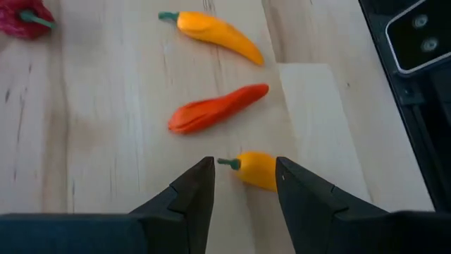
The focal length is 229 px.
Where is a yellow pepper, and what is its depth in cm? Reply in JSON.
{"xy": [255, 169], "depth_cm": 11.9}
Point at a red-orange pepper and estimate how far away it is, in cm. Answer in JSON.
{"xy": [217, 109], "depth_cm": 12.1}
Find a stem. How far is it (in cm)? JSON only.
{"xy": [236, 164], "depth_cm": 12.0}
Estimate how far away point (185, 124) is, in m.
0.117
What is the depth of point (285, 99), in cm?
14.6
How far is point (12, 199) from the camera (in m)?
0.096
